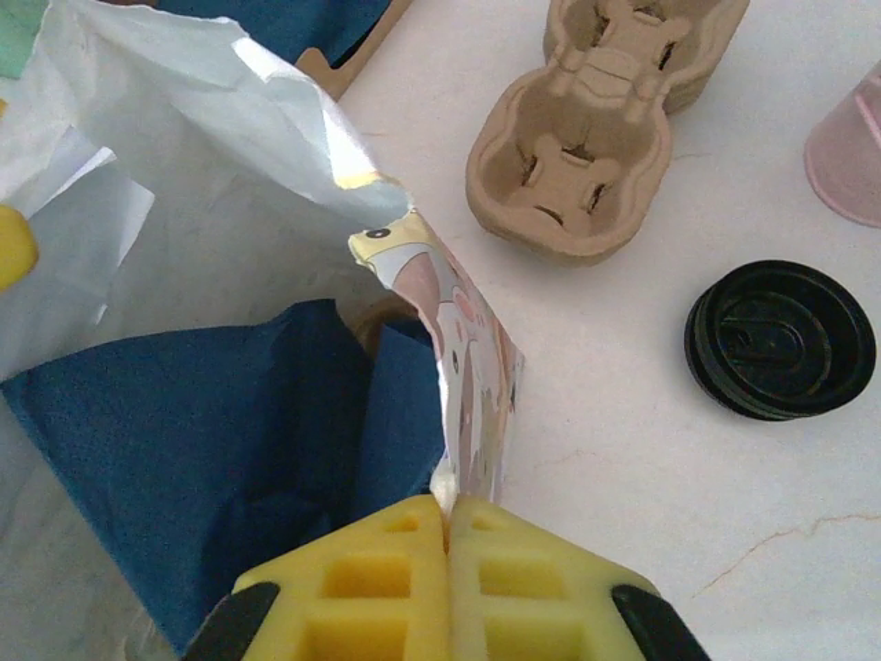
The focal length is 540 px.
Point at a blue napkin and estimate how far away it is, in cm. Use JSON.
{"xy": [332, 26], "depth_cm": 38.5}
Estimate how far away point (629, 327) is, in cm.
35.3
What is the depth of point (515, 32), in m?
0.414
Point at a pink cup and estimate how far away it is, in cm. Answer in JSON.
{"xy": [843, 150], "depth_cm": 31.8}
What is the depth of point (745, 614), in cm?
30.8
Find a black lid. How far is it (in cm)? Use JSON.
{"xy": [778, 336], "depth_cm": 31.1}
